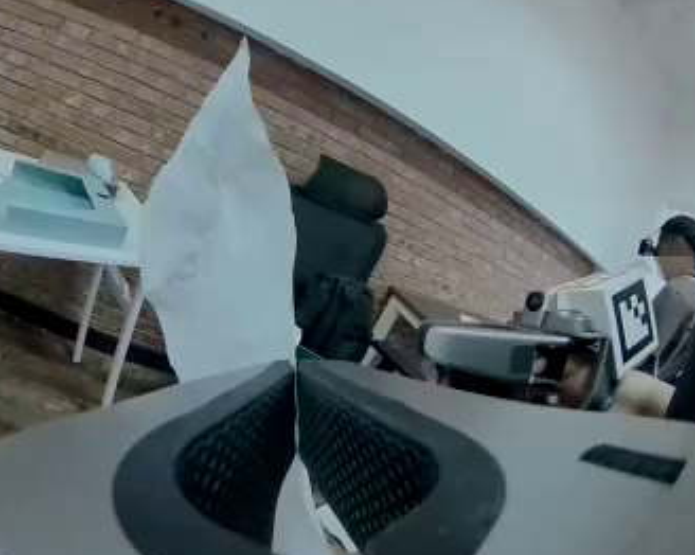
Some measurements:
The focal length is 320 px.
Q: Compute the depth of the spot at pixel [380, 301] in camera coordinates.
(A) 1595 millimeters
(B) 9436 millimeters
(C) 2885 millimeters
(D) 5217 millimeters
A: (A) 1595 millimeters
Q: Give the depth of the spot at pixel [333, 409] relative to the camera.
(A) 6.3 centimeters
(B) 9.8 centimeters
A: (B) 9.8 centimeters
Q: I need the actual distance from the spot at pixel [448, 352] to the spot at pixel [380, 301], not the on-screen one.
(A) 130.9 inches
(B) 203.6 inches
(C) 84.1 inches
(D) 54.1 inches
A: (D) 54.1 inches
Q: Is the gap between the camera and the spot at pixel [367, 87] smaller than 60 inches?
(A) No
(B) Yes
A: (B) Yes
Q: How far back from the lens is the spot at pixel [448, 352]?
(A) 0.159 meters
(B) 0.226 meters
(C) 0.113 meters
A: (B) 0.226 meters
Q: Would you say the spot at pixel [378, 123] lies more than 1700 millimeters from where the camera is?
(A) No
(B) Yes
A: (A) No
